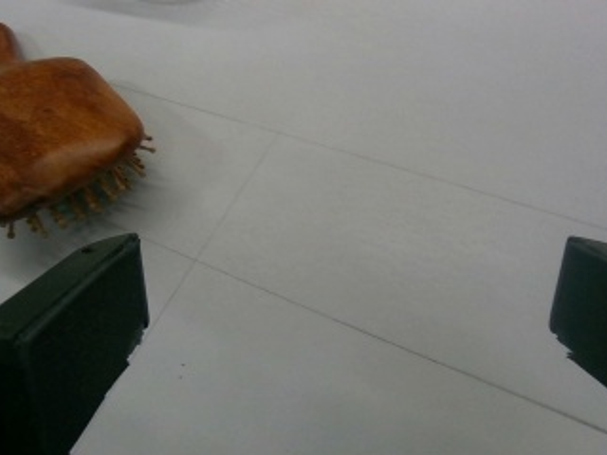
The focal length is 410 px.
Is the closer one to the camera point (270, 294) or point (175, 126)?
point (270, 294)

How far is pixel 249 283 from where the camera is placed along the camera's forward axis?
0.202m

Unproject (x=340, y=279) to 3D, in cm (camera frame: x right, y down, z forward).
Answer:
(1.8, 2.5, 19.9)

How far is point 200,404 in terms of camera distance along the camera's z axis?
0.176 meters

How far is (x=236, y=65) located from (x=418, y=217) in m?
0.168

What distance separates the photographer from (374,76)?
0.268 m

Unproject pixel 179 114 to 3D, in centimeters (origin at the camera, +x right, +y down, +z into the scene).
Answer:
(-8.0, -7.3, 26.6)

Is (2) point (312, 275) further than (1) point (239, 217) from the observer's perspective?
No

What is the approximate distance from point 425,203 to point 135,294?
0.542ft

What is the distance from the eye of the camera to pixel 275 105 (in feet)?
0.861

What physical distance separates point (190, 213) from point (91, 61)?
0.166 m

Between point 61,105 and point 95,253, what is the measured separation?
0.160 metres

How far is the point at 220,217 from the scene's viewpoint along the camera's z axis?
22.3 cm

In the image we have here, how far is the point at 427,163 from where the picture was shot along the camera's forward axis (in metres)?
0.229

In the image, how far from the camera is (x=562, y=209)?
8.15 inches

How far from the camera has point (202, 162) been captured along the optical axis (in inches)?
9.59

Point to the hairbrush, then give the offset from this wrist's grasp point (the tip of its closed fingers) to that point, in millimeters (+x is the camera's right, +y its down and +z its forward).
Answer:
[40, 133], offset (-131, -50, 78)
